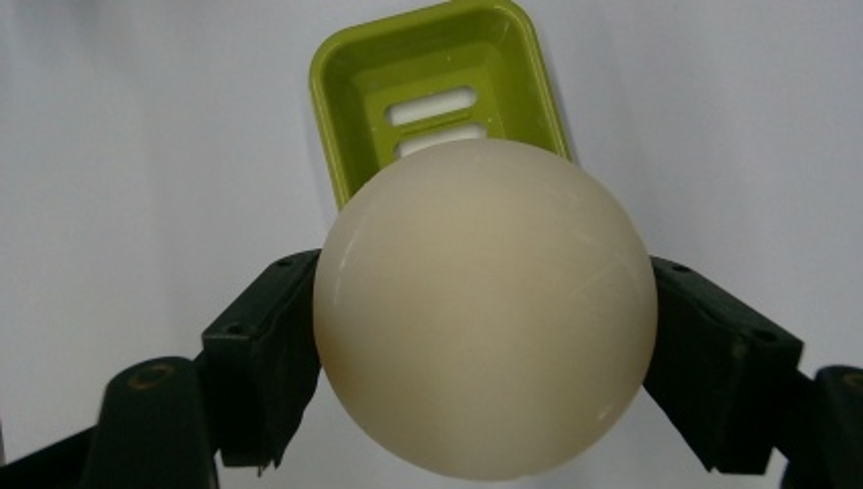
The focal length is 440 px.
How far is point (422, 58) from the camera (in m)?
0.194
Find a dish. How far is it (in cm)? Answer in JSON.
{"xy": [438, 86], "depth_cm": 20.1}
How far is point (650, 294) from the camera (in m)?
0.080
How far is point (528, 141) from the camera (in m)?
0.187
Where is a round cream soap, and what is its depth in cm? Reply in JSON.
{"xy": [487, 306], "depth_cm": 7.4}
